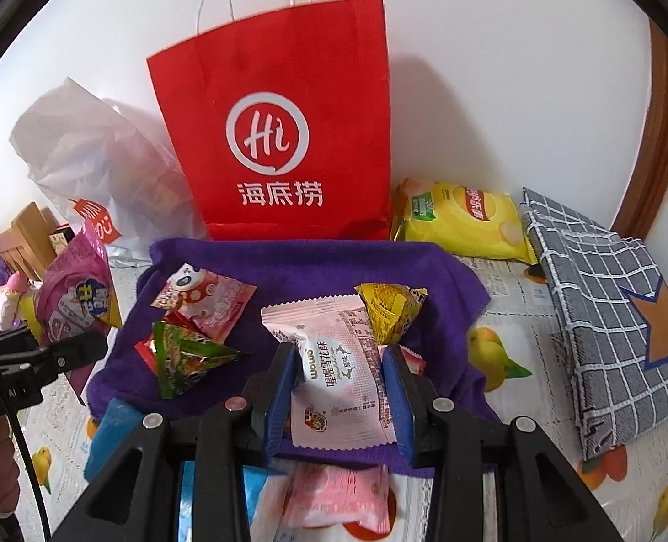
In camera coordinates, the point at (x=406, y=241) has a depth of 29.9 centimeters.
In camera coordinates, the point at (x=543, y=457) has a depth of 4.5 centimeters.
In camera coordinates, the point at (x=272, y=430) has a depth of 6.9 centimeters.
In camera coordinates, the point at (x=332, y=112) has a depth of 20.7 centimeters.
